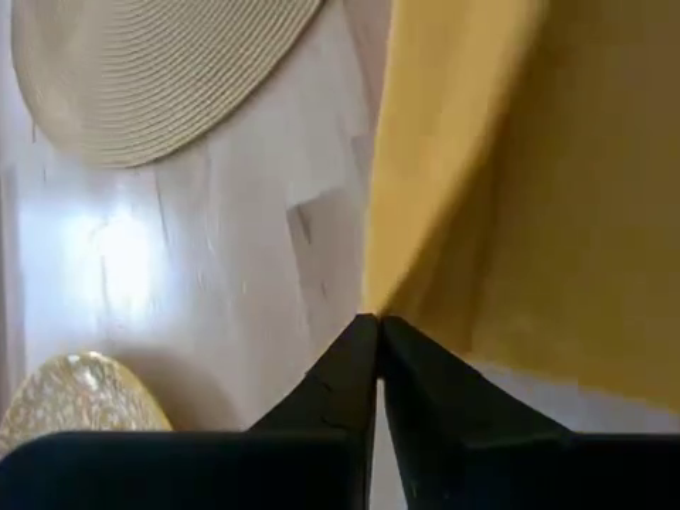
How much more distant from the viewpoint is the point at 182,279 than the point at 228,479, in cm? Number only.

23.9

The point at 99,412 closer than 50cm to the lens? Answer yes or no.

Yes.

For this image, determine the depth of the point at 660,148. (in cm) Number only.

16.0

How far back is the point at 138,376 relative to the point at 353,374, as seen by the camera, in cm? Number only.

21.1

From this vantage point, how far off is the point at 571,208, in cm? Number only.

17.1

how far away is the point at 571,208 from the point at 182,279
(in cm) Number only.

21.0

